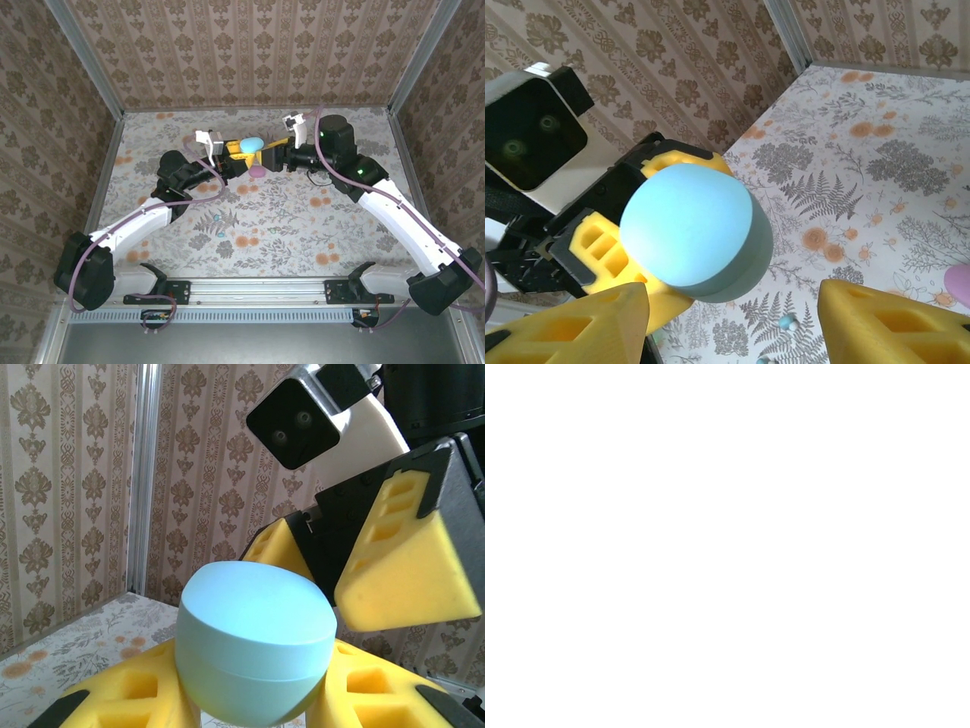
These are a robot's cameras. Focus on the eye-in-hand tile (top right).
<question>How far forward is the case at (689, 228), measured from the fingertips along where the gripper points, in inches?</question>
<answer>about 0.3 inches</answer>
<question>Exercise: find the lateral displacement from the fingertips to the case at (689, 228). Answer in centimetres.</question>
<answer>1.3 centimetres to the left</answer>
